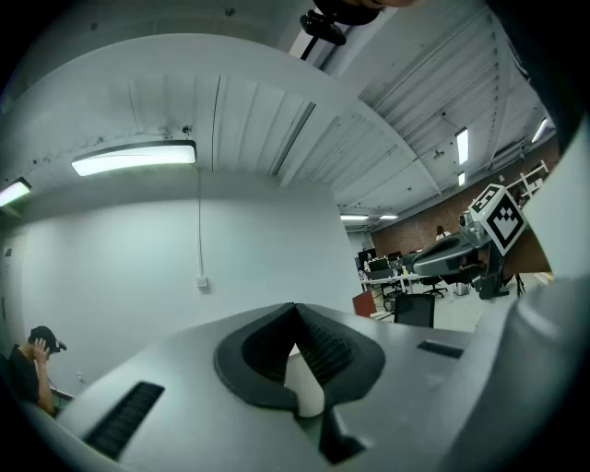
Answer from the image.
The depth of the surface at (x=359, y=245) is 5.654 m.
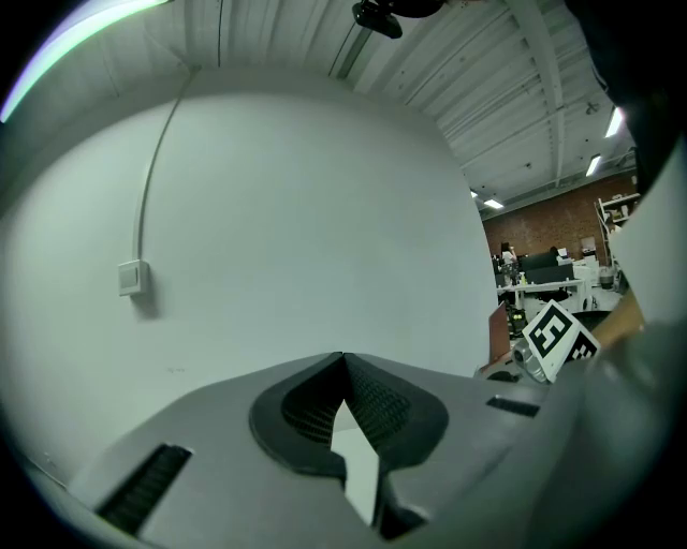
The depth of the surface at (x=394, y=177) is 0.702 m.
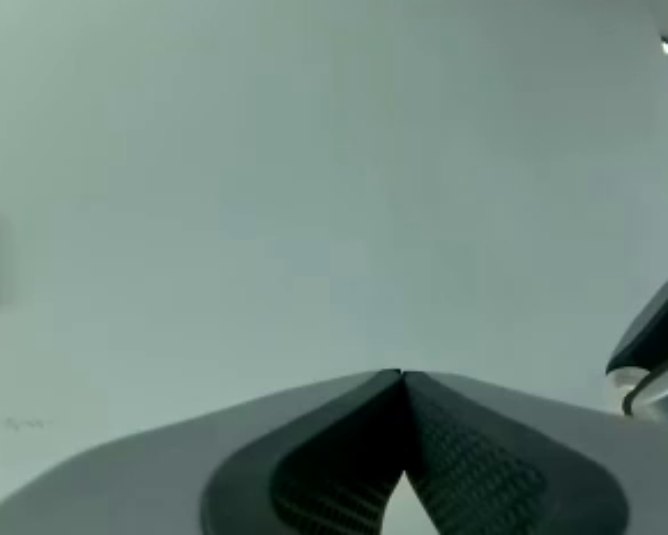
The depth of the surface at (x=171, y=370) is 0.433 m.
